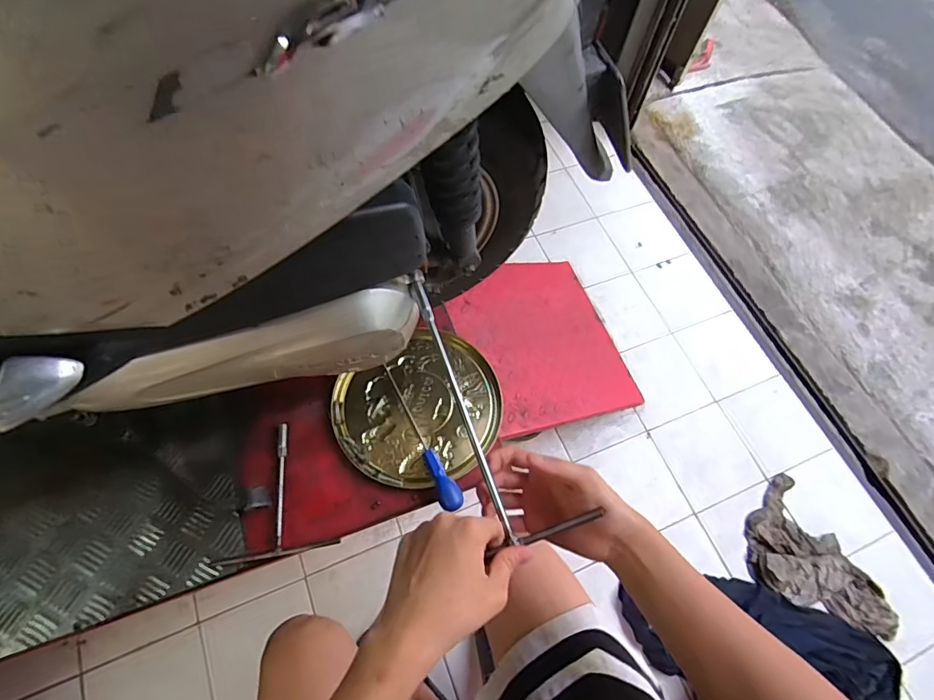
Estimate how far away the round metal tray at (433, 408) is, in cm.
77.0
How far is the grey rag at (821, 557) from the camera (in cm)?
100.6
